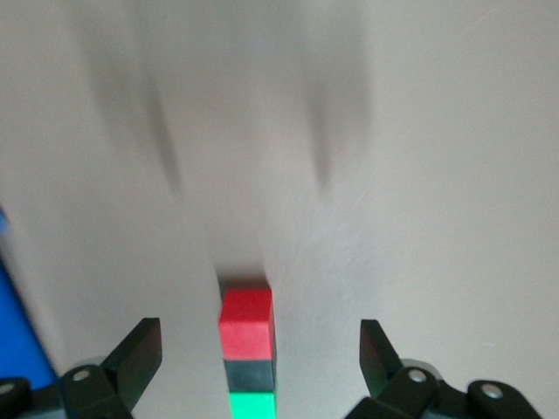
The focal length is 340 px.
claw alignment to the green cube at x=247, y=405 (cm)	1 to the left / 8 down
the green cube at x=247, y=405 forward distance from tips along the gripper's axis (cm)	6
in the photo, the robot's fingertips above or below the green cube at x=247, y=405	above
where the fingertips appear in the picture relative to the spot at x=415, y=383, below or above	above
